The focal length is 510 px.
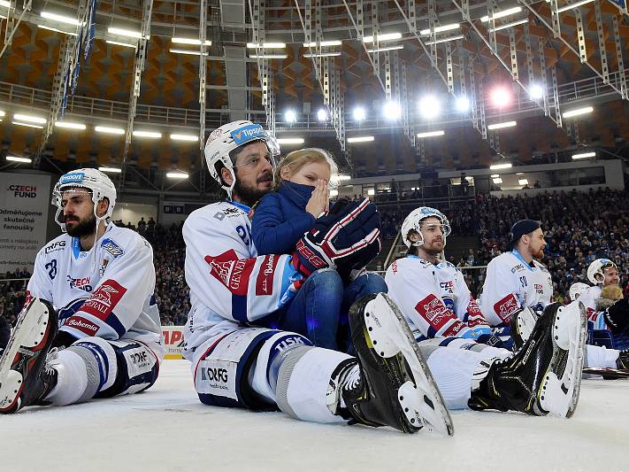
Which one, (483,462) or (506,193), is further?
(506,193)

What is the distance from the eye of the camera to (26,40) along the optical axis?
14.8m

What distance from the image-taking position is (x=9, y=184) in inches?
793

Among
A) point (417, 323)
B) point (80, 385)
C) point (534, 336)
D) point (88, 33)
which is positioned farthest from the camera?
point (88, 33)

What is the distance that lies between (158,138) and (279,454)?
1969 centimetres

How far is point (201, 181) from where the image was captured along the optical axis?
24.3 meters

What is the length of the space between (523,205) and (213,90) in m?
12.8

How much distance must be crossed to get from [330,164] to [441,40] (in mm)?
12736

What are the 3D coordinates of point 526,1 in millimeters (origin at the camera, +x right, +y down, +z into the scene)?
(5360, -5919, 12807)

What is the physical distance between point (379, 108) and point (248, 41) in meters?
7.12

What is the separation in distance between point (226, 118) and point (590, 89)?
12330 mm

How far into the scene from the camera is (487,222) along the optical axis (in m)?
20.0

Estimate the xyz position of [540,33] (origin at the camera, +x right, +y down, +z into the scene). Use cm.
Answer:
(639, -574, 1435)

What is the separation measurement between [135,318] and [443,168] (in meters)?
21.7

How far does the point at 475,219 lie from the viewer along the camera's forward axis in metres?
20.3

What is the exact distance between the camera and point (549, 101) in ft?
56.4

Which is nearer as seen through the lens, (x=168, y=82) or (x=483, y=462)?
(x=483, y=462)

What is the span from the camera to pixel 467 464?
3.28ft

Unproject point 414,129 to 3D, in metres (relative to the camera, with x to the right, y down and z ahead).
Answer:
(3.74, -3.97, 19.06)

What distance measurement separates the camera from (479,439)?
123 cm

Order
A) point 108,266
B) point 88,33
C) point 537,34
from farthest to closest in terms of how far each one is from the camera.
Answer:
1. point 537,34
2. point 88,33
3. point 108,266

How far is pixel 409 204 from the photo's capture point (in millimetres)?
21817

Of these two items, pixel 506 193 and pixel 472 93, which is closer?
pixel 472 93
